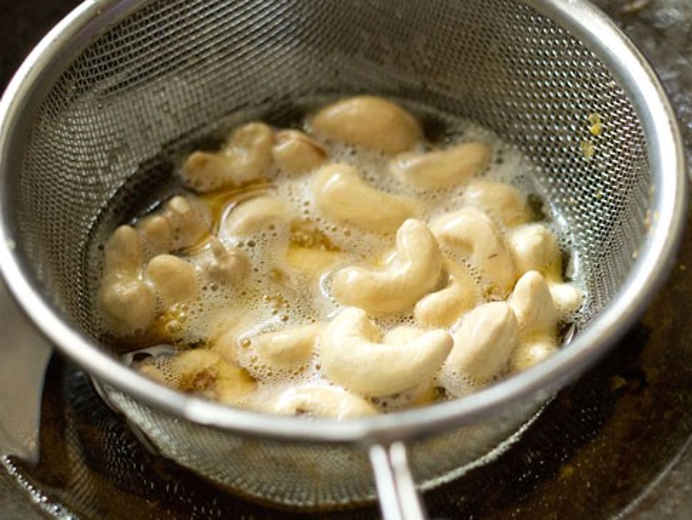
the cashew nut at (377, 357) real-world length: 1.0 inches
the cashew nut at (377, 357) aperture needed: 0.6 inches
the cashew nut at (377, 357) camera depth: 12.2 inches
